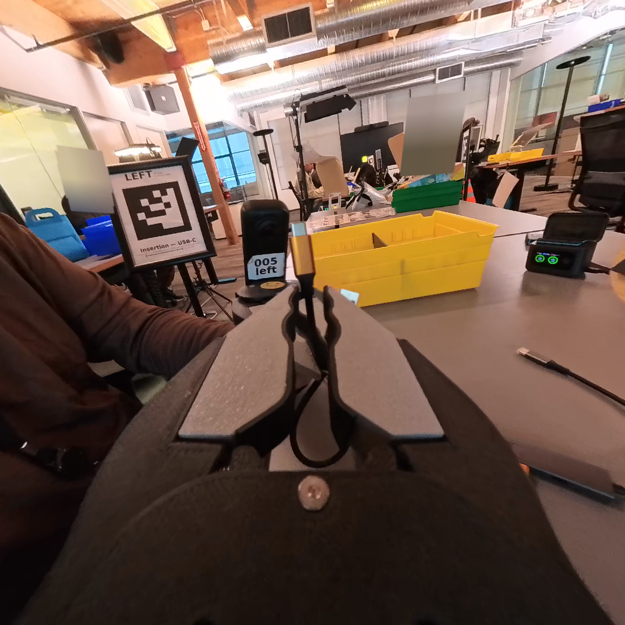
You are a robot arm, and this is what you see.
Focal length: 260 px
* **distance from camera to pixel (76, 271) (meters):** 0.377
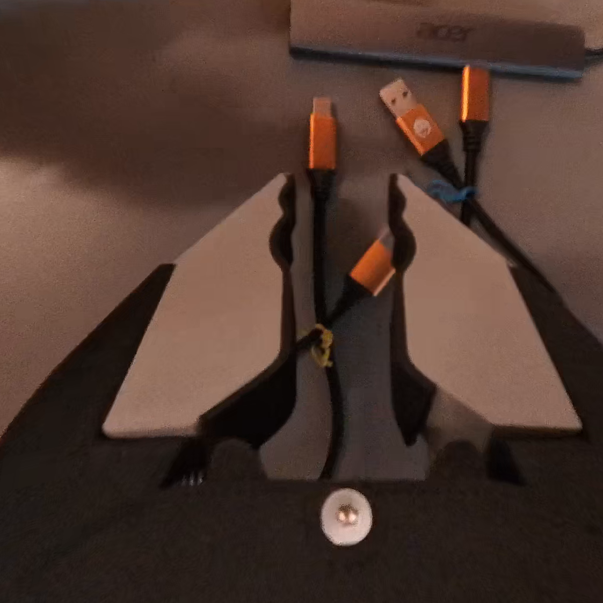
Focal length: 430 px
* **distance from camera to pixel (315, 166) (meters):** 0.157
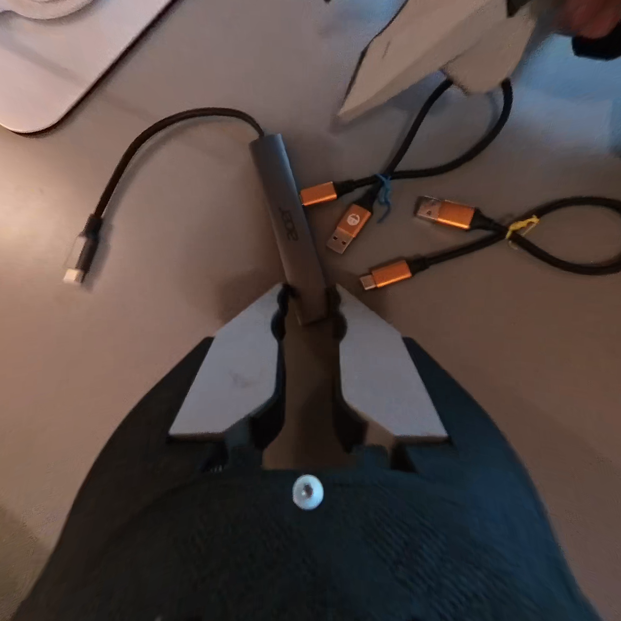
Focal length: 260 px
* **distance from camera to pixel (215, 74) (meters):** 0.182
